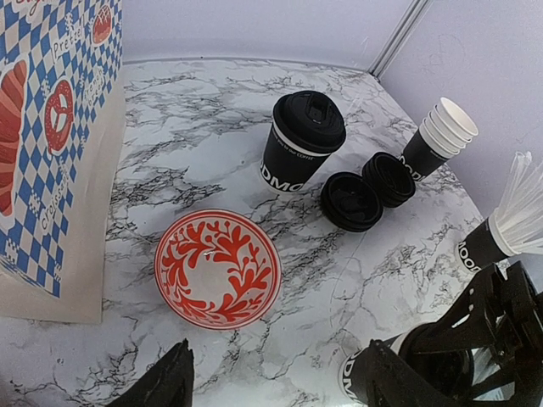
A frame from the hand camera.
How wide must the gripper open to fit around the red patterned bowl? Report lengths in centimeters.

The real-world width of the red patterned bowl is close to 11.3 centimeters.

